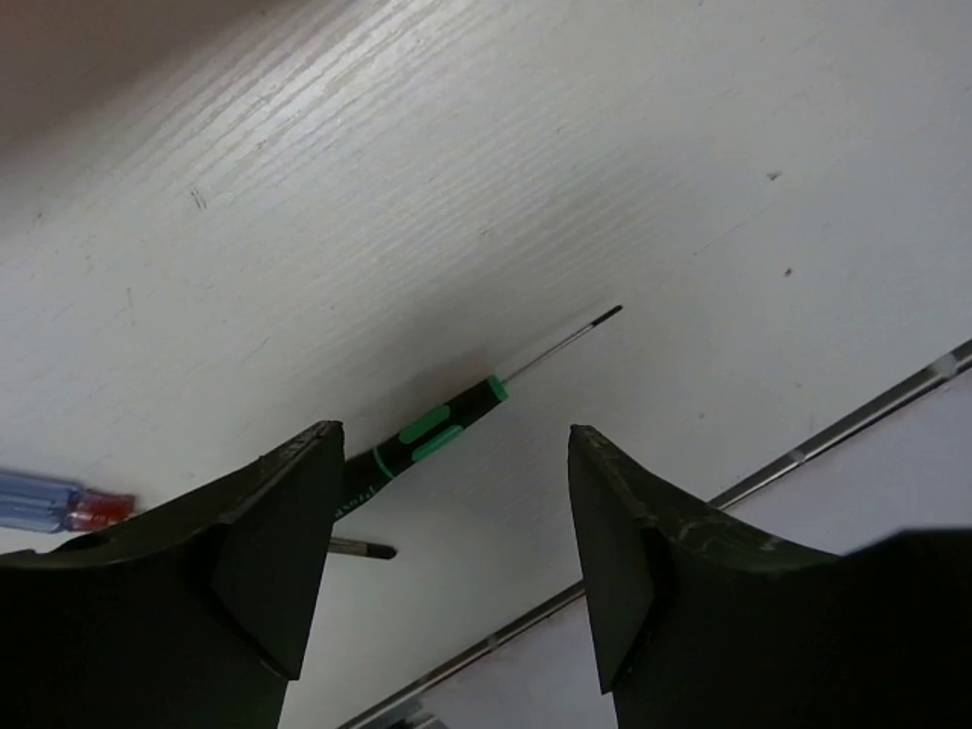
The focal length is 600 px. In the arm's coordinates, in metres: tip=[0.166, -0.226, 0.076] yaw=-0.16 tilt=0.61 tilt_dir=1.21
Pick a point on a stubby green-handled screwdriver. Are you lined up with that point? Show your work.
Stubby green-handled screwdriver: pixel (369, 471)
Where the gripper would land if it went straight down: (436, 365)
Gap right in the image ≈ -0.025 m
Gap up in the image ≈ -0.038 m
Image right, in the arm's axes = (cos(yaw), sin(yaw)) = (cos(-0.16), sin(-0.16)) = (0.987, -0.159)
Image up, in the arm's axes = (-sin(yaw), cos(yaw)) = (0.159, 0.987)
Move = gap right × image right + gap up × image up = -0.025 × (0.987, -0.159) + (-0.038) × (0.159, 0.987) = (-0.031, -0.034) m
Goal = tip + move = (0.166, -0.226) + (-0.031, -0.034) = (0.135, -0.260) m
Length of the move = √((-0.031)² + (-0.034)²) = 0.046 m
Lined up (within 0.02 m)? 0.046 ≥ 0.02, so no
